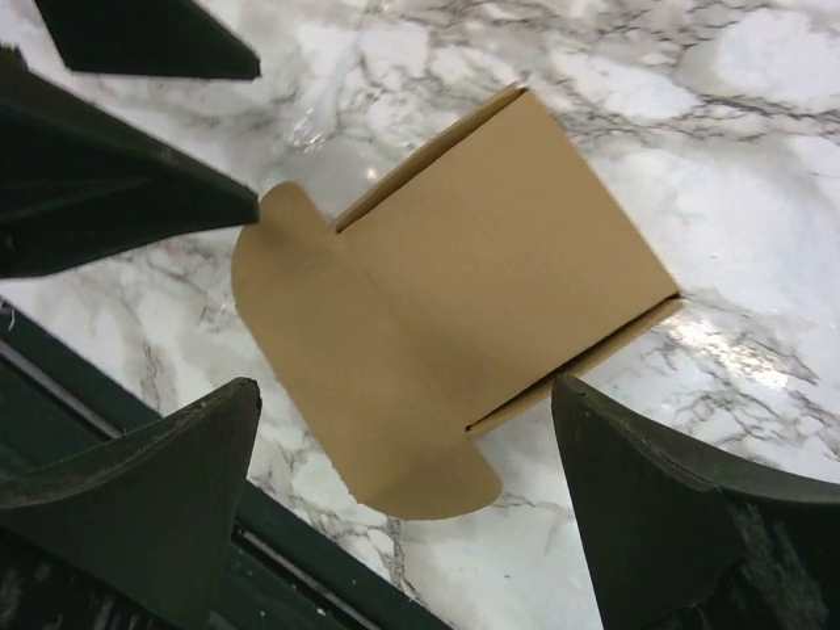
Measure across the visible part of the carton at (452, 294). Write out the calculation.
Real size ≈ 15.8 cm
Opposite edges: (298, 406), (602, 187)
Apparent size = √((602 - 298)² + (406 - 187)²) = 375 px
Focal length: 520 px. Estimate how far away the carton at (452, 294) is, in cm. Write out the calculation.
Distance from the camera = focal length · real size / apparent size = 520 · 15.8 / 375 = 21.9 cm
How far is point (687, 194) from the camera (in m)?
0.25
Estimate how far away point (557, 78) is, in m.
0.27
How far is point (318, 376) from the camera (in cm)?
22.7
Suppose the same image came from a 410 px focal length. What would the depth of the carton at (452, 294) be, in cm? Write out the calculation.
Distance from the camera = focal length · real size / apparent size = 410 · 15.8 / 375 = 17.3 cm
